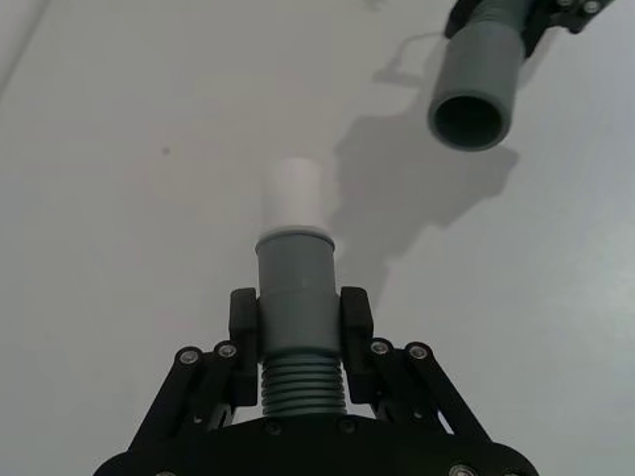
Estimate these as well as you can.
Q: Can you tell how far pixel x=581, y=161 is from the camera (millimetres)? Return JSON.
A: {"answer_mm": 310}
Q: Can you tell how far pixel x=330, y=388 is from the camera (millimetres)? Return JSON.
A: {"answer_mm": 141}
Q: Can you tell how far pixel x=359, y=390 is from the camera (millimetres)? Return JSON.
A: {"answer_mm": 142}
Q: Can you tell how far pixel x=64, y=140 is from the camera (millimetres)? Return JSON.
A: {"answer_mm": 329}
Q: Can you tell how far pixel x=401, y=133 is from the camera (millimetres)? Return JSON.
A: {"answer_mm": 324}
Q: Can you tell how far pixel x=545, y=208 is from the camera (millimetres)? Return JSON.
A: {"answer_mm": 293}
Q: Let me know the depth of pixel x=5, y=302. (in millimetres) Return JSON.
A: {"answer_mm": 266}
